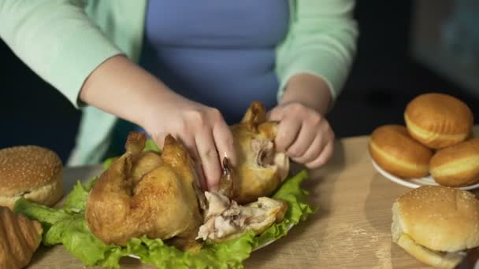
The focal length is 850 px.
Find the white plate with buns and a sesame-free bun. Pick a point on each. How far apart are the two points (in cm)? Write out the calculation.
White plate with buns: pixel (429, 145), depth ≈ 122.6 cm
Sesame-free bun: pixel (438, 119), depth ≈ 120.1 cm
Difference across the image ≈ 3.7 cm
Depth difference = 122.6 − 120.1 = 2.5 cm
Straight-line distance = √(difference across the image² + depth difference²) = √(3.7² + 2.5²) = 4.5 cm
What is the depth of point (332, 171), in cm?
128.1
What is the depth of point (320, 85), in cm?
134.7
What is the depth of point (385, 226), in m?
1.129
